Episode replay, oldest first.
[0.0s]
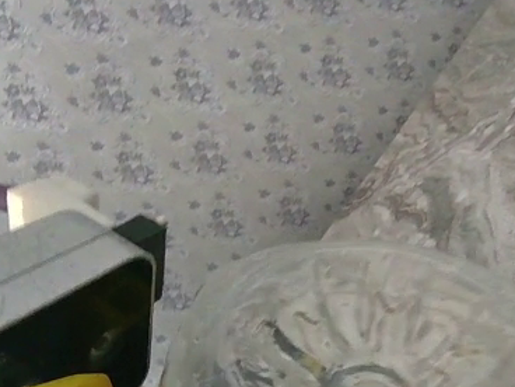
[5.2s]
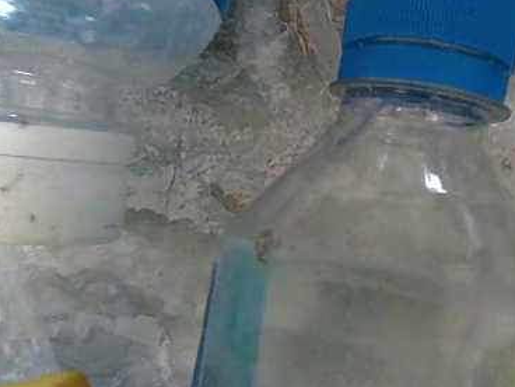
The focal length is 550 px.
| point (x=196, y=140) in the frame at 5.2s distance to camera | 5.3 inches |
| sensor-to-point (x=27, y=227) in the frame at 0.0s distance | 4.5 inches |
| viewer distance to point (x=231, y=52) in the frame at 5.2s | 5.2 inches |
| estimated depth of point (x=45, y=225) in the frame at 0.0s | 4.6 inches |
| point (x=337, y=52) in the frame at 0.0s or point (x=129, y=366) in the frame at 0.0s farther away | point (x=337, y=52) in the frame at 0.0s |
